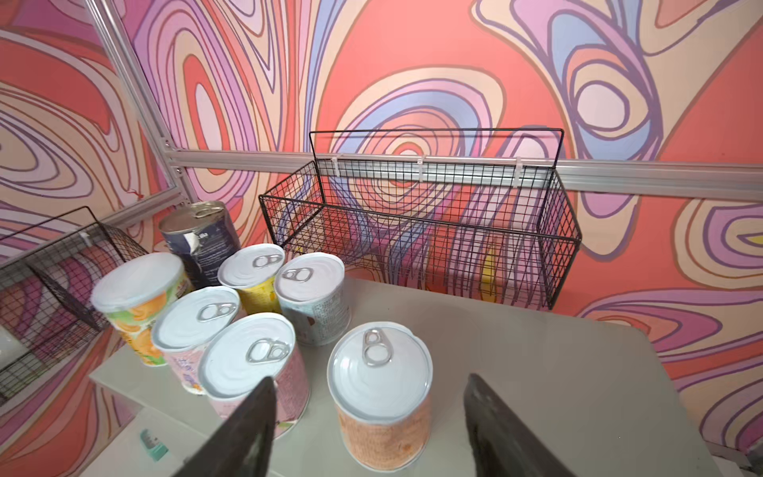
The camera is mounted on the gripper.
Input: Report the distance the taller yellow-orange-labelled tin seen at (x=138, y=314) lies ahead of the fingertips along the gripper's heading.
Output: The axial distance from the jaws to the taller yellow-orange-labelled tin seen at (x=138, y=314) is 135 millimeters.
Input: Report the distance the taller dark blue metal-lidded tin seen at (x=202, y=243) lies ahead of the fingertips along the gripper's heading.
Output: The axial distance from the jaws to the taller dark blue metal-lidded tin seen at (x=202, y=243) is 213 millimeters.
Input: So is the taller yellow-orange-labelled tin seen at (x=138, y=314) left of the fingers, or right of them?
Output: Horizontally, the taller yellow-orange-labelled tin seen at (x=138, y=314) is offset from the gripper to the left.
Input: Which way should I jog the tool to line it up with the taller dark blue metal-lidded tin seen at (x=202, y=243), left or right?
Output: In the photo, the taller dark blue metal-lidded tin seen at (x=202, y=243) is found to the left of the gripper.
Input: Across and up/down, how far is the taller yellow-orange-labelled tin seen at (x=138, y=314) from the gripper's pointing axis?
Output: To line the gripper up with the taller yellow-orange-labelled tin seen at (x=138, y=314) in its own frame, it should move 211 millimeters to the left and 86 millimeters down.
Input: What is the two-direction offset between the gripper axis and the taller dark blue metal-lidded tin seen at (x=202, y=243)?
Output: The sideways and vertical offset from the gripper's axis to the taller dark blue metal-lidded tin seen at (x=202, y=243) is 185 millimeters to the left and 57 millimeters down.
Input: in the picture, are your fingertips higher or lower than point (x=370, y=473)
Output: In the picture, the fingertips appear higher than point (x=370, y=473).
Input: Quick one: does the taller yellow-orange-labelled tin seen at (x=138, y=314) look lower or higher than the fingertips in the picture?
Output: The taller yellow-orange-labelled tin seen at (x=138, y=314) is higher in the picture.
